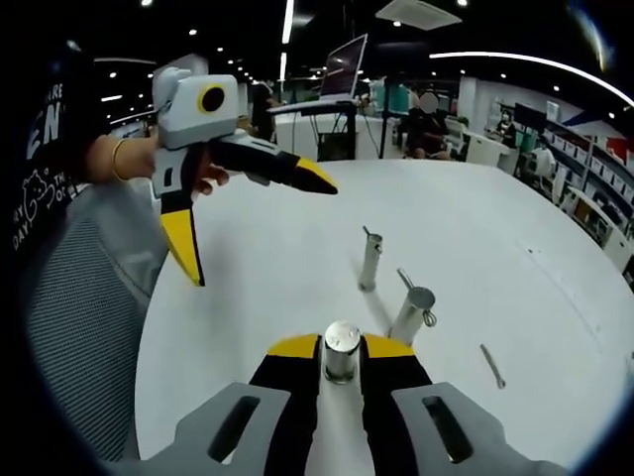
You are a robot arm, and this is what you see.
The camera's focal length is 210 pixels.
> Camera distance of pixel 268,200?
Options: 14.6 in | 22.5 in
14.6 in
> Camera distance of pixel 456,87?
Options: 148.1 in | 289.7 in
148.1 in
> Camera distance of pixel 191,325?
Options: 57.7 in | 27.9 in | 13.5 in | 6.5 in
6.5 in
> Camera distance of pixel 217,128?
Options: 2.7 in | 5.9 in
5.9 in
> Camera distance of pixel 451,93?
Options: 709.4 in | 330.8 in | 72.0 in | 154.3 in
154.3 in
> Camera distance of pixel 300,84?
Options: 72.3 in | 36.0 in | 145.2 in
145.2 in
